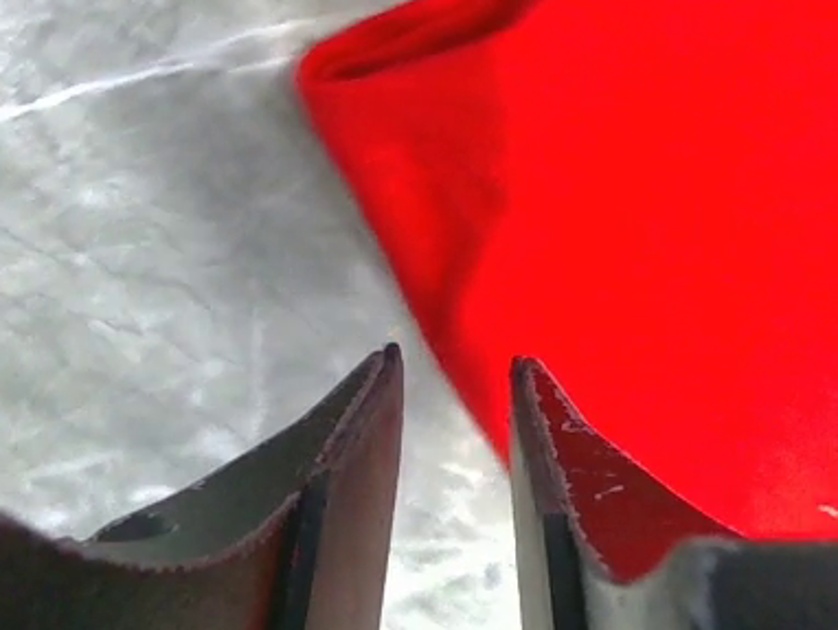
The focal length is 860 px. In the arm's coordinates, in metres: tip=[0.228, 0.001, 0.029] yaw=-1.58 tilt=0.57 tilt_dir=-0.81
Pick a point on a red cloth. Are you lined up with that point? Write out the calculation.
Red cloth: at (806, 145)
Spot straight below the gripper: (423, 328)
Error right in the image: about 0.079 m
Error up in the image: about 0.028 m
Image right, in the arm's axes = (cos(yaw), sin(yaw)) = (cos(-1.58), sin(-1.58)) = (-0.009, -1.000)
Image up, in the arm's axes = (-sin(yaw), cos(yaw)) = (1.000, -0.009)
Move = error right * image right + error up * image up = 0.079 * (-0.009, -1.000) + 0.028 * (1.000, -0.009) = (0.027, -0.079) m
Target = tip + move = (0.228, 0.001) + (0.027, -0.079) = (0.255, -0.078) m
Distance to move = sqrt(0.027^2 + (-0.079)^2) = 0.083 m
Lined up (within 0.02 m)? 0.083 >= 0.02, so no
